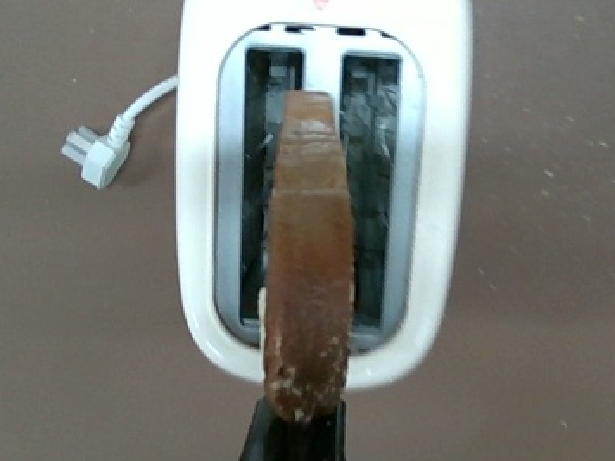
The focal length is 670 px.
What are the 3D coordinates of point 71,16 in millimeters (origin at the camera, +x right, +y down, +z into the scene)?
(-154, -141, 436)

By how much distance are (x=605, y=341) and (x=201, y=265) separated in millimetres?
321

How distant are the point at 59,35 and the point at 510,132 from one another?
306 mm

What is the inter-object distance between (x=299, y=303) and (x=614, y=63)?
36.8 centimetres

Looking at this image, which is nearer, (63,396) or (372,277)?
(372,277)

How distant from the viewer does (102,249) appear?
483 mm

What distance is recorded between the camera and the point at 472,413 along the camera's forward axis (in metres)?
0.502

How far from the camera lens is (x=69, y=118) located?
1.498ft

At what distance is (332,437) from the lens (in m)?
0.143

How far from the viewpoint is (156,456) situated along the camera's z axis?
0.531m

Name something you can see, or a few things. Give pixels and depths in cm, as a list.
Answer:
- toaster (439, 21): 27.2 cm
- slice (310, 265): 14.1 cm

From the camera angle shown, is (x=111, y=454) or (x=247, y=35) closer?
(x=247, y=35)

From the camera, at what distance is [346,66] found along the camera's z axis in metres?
0.287

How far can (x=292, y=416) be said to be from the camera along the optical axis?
146 millimetres

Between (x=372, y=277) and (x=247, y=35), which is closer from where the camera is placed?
(x=247, y=35)

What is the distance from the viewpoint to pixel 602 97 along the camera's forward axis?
428 mm

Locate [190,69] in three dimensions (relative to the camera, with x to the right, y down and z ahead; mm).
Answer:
(-49, -68, 283)

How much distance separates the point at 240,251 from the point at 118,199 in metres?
0.197
